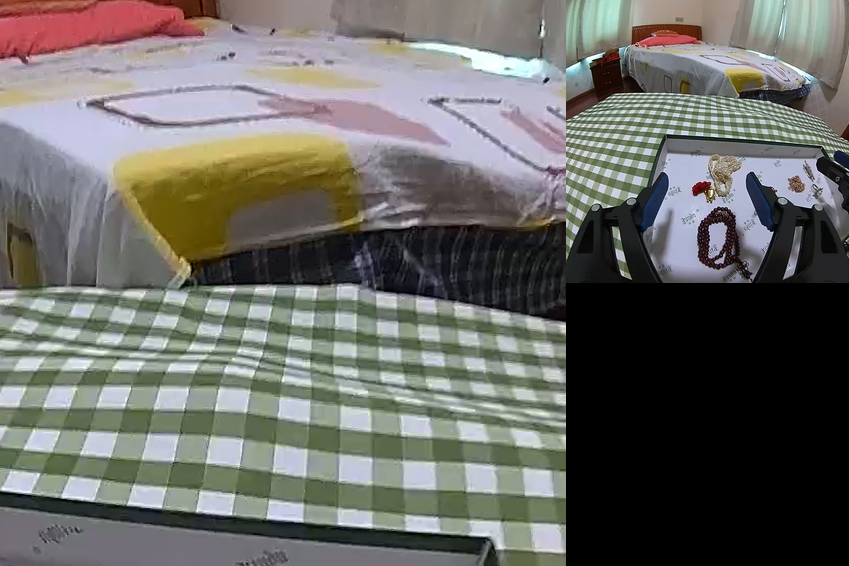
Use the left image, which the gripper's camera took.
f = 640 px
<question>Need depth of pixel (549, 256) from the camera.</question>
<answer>81.8 cm.</answer>
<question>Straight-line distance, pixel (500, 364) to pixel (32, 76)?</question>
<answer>107.7 cm.</answer>
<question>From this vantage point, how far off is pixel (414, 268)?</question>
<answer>62.8 cm.</answer>
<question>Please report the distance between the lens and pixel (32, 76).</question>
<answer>114.9 cm.</answer>
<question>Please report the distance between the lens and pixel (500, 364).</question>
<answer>40.1 cm.</answer>
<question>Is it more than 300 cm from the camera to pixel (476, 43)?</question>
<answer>No.</answer>
